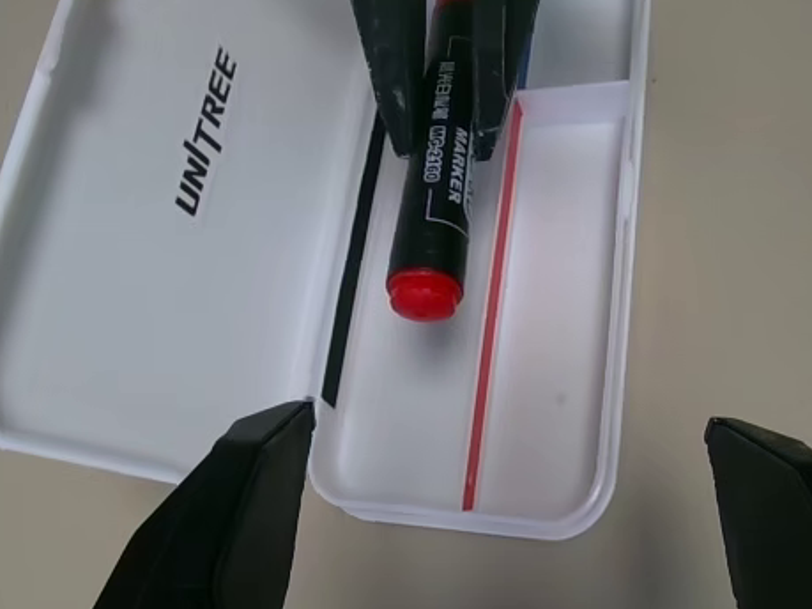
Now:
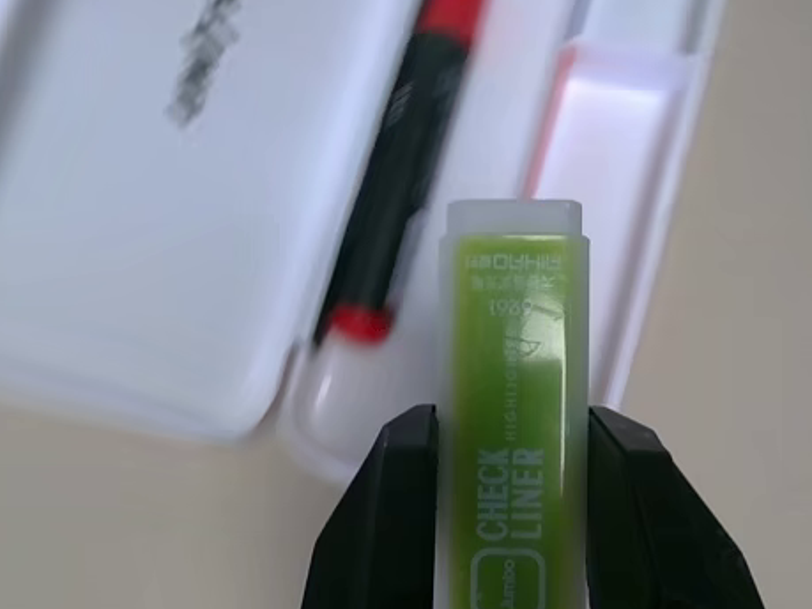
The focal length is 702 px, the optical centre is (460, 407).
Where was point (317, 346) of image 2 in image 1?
[330, 399]
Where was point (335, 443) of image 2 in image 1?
[360, 491]
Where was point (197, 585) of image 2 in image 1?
out of view
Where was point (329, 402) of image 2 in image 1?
[350, 453]
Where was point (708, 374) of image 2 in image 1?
[704, 361]
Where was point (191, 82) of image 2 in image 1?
[193, 179]
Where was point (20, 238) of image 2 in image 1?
[49, 329]
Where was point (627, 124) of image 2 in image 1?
[582, 155]
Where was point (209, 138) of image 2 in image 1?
[209, 230]
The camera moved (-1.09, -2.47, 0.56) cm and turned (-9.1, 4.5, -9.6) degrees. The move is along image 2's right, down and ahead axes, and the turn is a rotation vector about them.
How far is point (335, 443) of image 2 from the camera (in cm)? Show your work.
Same point in image 1: (360, 491)
Lens distortion: small
With the camera's turn undone = (360, 491) rotated by (9.1, -4.5, 9.6) degrees = (300, 357)
Disparity in y = 357 - 443 = -86 px
Pixels from centre = 357 - 407 = -50 px
Depth = (focal length * move down - pixels from centre * move ahead) / disparity = (702 * (-2.47) - (-50) * 0.56) / (-86) = (-1733.94 - (-28)) / (-86) = -1705.94 / (-86) = 19.8 cm
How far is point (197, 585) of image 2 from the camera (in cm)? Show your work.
Same point in image 1: out of view, so can't triangulate
Depth by eye ~ 20.2 cm
